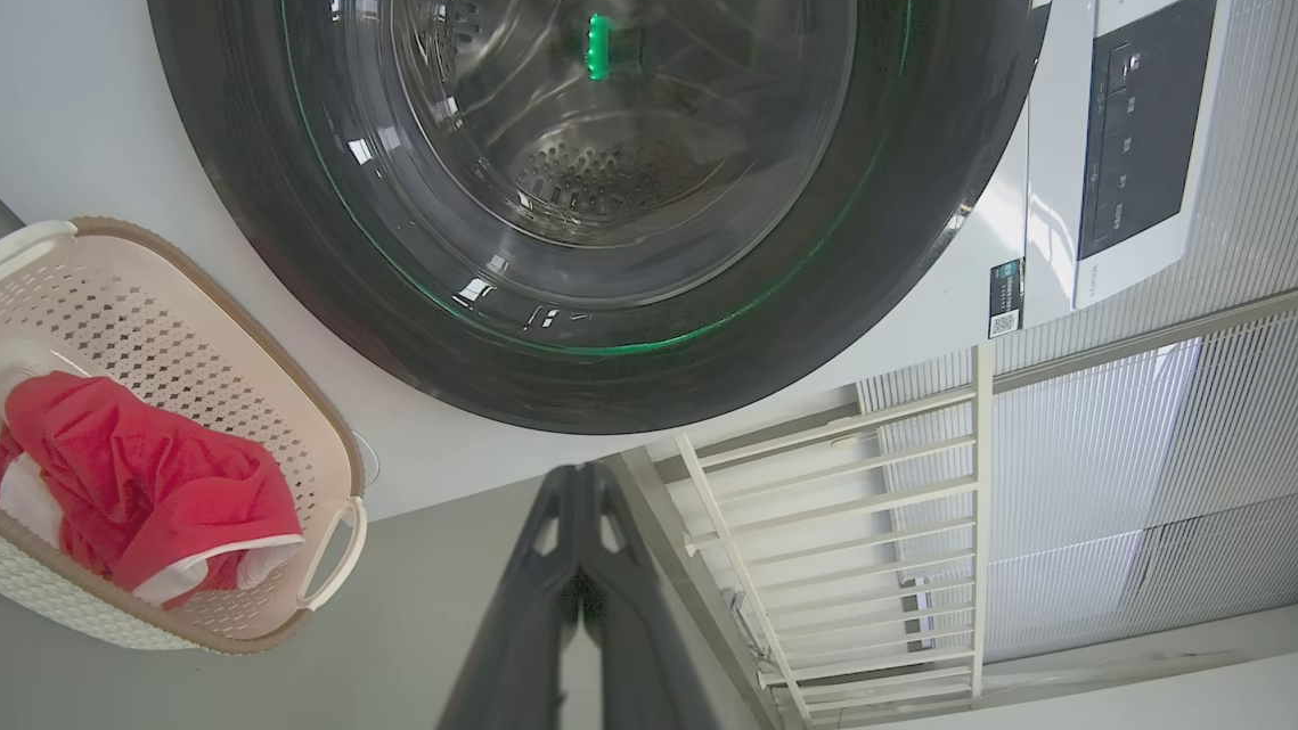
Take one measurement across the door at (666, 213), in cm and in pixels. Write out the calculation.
Actual size ≈ 47.0 cm
Opposite edges: (229, 213), (969, 213)
Apparent size = 969 − 229 = 740 px
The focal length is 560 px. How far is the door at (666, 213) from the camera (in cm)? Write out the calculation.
Distance from the camera = focal length × actual size / apparent size = 560 × 47.0 / 740 = 35.6 cm
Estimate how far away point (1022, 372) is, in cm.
138.3
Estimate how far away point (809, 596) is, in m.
1.954
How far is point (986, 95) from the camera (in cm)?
28.8
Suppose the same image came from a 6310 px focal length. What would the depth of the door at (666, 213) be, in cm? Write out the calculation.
Distance from the camera = focal length × actual size / apparent size = 6310 × 47.0 / 740 = 400.8 cm
